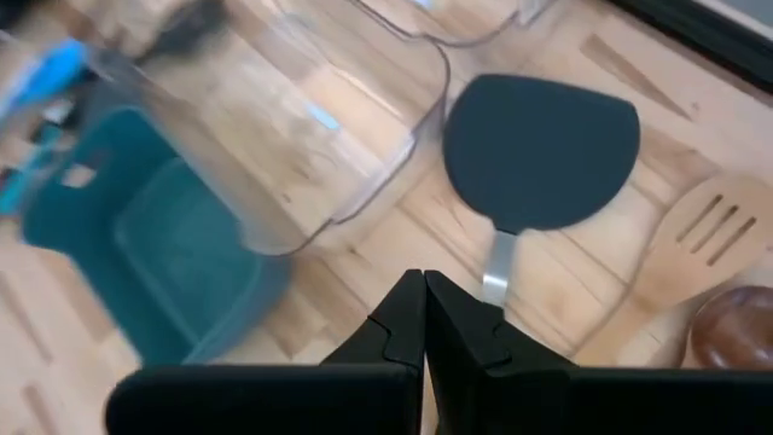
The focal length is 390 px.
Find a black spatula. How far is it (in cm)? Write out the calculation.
Location: (540, 149)
Endpoints: (457, 100), (576, 221)
Span in the image = √((576 − 457)² + (221 − 100)²) = 170 px
Actual span ≈ 13.8 cm
Distance = focal length × actual span / span in the image = 390 × 13.8 / 170 = 31.7 cm
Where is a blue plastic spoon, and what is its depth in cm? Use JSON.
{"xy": [42, 65], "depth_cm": 42.8}
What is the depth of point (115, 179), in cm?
35.9
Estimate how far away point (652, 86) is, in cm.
30.7
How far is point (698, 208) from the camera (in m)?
0.28
